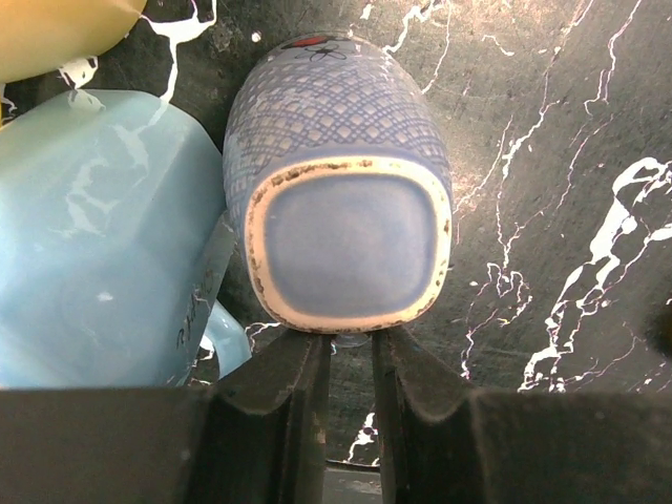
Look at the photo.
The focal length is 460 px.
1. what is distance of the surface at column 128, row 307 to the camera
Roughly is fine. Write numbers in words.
four inches
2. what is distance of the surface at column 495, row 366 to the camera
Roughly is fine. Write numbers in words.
nine inches
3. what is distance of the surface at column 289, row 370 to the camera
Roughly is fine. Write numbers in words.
three inches
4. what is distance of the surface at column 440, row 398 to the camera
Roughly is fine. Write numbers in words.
three inches
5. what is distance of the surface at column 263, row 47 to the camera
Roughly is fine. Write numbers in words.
six inches
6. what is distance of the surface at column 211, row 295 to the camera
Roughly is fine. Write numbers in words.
five inches
